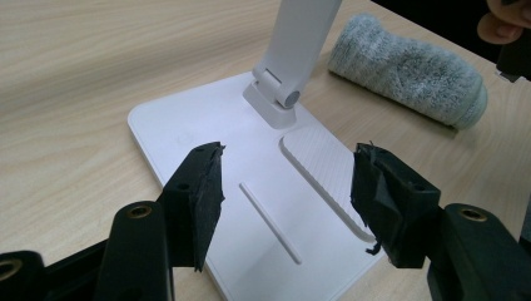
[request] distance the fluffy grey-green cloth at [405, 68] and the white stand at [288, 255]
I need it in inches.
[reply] Roughly 8.0 in
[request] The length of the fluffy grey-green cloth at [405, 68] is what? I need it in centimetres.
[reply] Roughly 14.5 cm
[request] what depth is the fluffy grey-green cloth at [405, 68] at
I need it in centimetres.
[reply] Roughly 25.2 cm
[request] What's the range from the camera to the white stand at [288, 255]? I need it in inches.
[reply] Roughly 6.1 in
